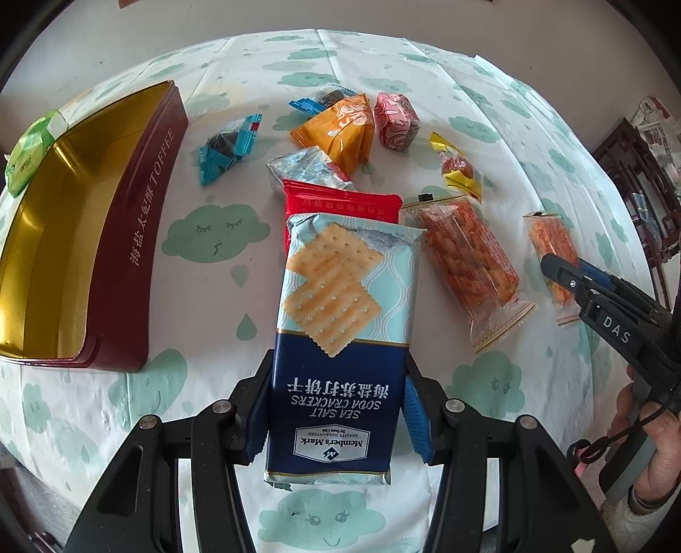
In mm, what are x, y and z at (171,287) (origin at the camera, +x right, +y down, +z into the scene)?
(-101, -1, 135)

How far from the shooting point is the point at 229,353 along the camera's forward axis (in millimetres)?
128

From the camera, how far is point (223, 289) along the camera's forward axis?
13.9cm

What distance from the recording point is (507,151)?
222 mm

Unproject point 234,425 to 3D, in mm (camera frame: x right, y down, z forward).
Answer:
(-33, 43, 70)

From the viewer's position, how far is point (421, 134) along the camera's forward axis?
0.205 m

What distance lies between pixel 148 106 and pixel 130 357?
0.181 m

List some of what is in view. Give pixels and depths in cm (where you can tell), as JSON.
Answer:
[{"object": "red packet", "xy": [341, 204], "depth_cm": 11.6}, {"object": "counter", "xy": [426, 64]}]

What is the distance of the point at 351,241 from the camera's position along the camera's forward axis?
95 mm

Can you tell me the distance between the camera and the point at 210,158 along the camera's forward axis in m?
0.152

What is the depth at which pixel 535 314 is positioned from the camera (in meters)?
0.156

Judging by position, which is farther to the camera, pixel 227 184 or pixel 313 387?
pixel 227 184

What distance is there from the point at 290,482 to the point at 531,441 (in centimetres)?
8.7

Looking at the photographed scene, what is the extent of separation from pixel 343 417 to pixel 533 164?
33.4 cm

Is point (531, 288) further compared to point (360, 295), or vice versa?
point (531, 288)

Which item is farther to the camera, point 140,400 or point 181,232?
point 181,232

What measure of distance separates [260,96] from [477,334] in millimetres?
282

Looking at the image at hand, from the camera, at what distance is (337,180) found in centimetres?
13.8
